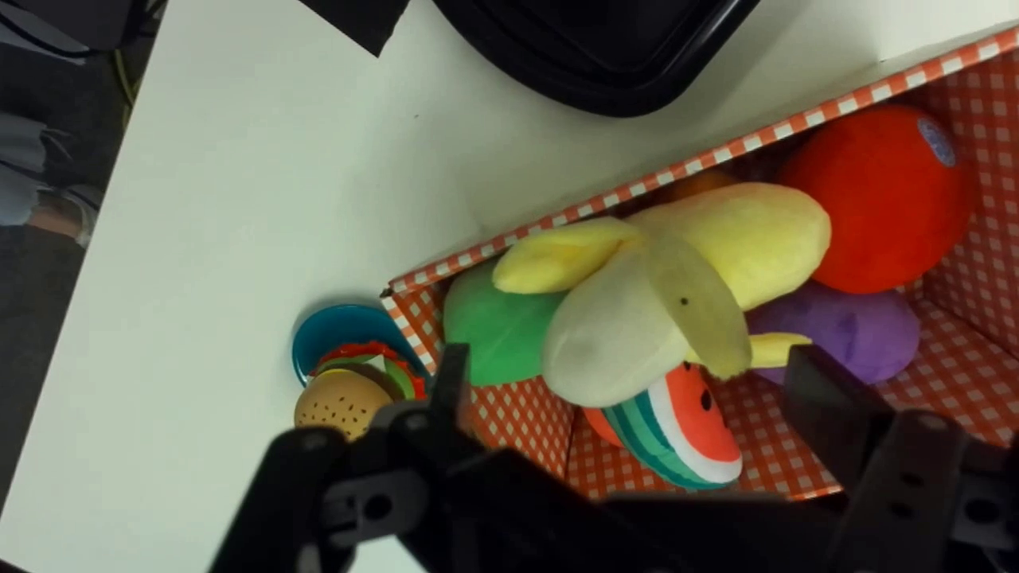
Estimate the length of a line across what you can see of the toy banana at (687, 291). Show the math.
Physical size ≈ 10.3 cm
Edges: (550, 324), (820, 260)
Size in pixels = √((820 - 550)² + (324 - 260)²) = 277 px
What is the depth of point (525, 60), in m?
0.27
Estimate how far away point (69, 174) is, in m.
1.28
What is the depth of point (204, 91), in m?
0.33
